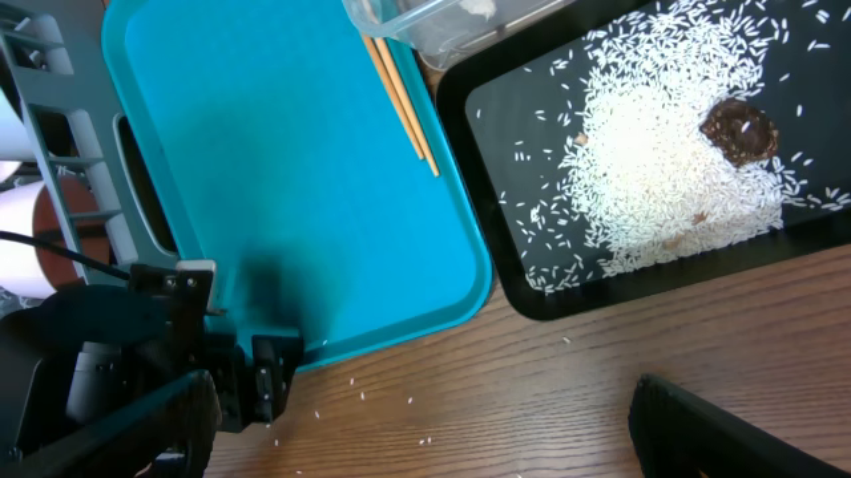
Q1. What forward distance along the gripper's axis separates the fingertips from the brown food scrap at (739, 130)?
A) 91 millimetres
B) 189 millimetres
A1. B) 189 millimetres

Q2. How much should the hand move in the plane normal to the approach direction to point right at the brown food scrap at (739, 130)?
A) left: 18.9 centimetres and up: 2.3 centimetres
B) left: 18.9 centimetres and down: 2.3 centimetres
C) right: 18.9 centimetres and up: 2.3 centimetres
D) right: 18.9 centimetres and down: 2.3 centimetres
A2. C) right: 18.9 centimetres and up: 2.3 centimetres

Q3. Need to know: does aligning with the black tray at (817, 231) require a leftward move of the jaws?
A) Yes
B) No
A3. B) No

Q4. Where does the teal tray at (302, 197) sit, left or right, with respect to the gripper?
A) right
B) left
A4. B) left

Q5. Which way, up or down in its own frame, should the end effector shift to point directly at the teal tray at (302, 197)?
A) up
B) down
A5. B) down

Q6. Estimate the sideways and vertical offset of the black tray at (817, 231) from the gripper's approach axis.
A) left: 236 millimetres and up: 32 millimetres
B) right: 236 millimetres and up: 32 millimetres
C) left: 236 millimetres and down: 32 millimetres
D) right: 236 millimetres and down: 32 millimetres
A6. D) right: 236 millimetres and down: 32 millimetres

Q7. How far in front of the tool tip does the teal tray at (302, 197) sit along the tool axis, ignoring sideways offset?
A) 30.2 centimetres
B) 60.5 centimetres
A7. A) 30.2 centimetres

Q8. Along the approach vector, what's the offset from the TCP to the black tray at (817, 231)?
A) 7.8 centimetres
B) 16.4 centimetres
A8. B) 16.4 centimetres

